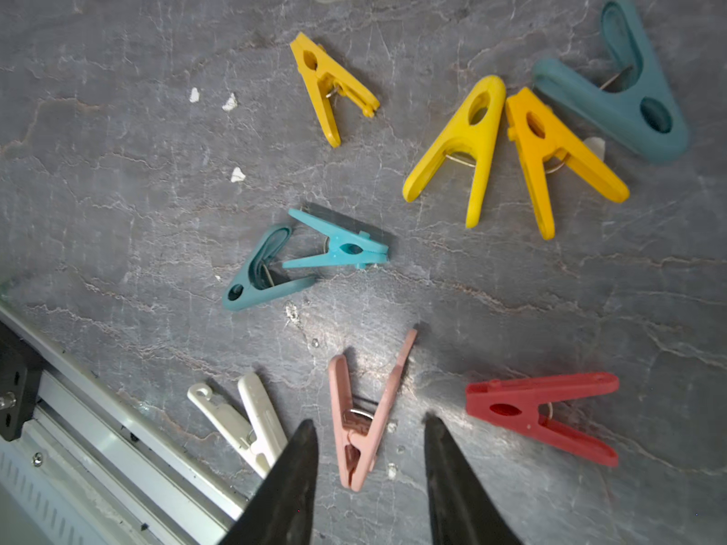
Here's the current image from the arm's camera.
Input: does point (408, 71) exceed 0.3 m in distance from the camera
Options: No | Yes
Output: No
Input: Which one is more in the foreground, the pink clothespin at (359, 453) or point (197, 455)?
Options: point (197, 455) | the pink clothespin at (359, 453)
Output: the pink clothespin at (359, 453)
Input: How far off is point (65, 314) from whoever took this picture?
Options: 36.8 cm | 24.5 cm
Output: 24.5 cm
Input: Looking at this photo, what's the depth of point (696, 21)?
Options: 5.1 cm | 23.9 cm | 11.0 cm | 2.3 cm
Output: 11.0 cm
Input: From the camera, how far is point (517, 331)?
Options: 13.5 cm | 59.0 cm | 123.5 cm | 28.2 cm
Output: 13.5 cm
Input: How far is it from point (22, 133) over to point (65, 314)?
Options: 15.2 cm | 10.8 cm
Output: 15.2 cm
